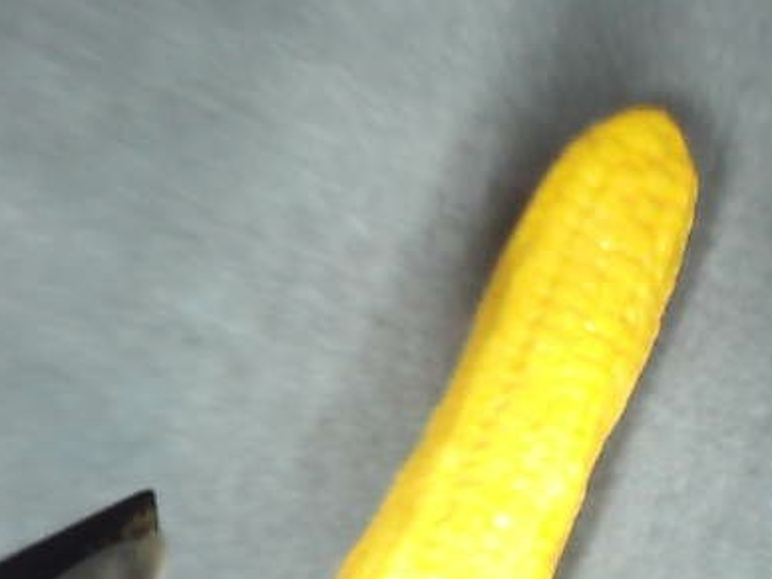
Operator: how far sideways is the corn seen at 518,416 from the tool tip
Tell me briefly.
Robot: 0.7 cm to the right or so.
Operator: Does the TCP fall short of the corn seen at 518,416 after 6.6 cm along its heading?
Robot: no
